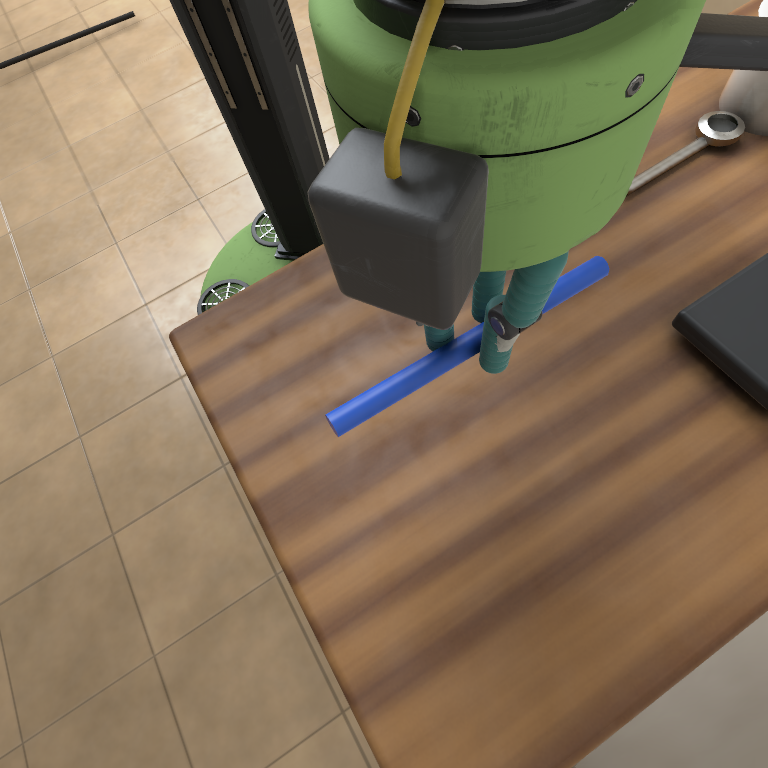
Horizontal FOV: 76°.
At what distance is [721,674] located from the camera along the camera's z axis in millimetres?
648

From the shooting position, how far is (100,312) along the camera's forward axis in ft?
4.86

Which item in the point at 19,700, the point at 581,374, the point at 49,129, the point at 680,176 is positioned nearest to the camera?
the point at 581,374

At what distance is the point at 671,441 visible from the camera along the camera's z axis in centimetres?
32.2

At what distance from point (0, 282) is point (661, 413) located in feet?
6.35

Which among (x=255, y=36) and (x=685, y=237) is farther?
(x=255, y=36)

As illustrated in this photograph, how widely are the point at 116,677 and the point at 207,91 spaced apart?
1.95 m

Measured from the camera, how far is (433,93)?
0.09m

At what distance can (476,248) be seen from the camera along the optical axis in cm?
11.0

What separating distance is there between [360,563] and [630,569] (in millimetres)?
164

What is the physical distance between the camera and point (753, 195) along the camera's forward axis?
39.7 cm

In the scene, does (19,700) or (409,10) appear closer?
(409,10)

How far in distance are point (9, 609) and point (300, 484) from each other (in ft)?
3.99

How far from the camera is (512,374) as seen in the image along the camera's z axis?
0.36 metres

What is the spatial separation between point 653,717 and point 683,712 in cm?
5.7

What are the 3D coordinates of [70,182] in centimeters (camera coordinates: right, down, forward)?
(-112.4, -72.3, 176.0)

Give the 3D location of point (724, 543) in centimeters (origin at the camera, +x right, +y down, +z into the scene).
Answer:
(20.3, 9.5, 29.3)

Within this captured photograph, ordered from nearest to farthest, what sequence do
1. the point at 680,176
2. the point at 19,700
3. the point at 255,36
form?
the point at 680,176 < the point at 255,36 < the point at 19,700

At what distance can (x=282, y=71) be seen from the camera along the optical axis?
0.76m

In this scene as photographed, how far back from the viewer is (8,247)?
165.5cm

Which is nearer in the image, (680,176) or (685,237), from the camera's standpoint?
(685,237)

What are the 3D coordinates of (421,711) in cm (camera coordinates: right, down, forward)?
(2.1, 18.4, 27.6)

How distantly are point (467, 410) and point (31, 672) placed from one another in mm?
1252
